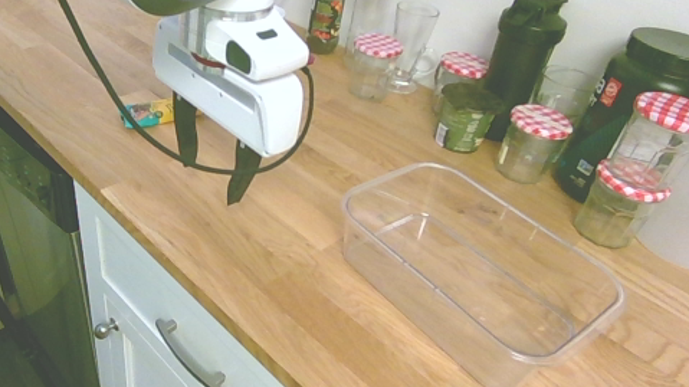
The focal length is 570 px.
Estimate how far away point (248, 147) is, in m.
0.568
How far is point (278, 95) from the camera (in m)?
0.507
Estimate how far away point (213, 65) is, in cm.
53.8
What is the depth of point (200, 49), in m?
0.520
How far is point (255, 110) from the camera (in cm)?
52.9
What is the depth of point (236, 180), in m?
0.603
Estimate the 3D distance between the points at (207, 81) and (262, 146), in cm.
9.2
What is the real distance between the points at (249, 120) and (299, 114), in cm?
4.8
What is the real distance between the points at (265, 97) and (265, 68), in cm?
2.7
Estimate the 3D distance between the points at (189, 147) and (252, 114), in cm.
15.0
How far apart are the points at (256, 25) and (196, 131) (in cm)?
18.2
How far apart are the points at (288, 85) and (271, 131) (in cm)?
4.4
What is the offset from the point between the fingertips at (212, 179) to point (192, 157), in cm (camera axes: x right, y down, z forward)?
-2.5, -2.6, 1.6
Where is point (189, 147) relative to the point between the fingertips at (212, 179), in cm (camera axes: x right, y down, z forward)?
-2.7, -3.7, 0.4
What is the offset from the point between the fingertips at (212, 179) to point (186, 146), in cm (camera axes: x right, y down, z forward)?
-3.0, -3.8, -0.1
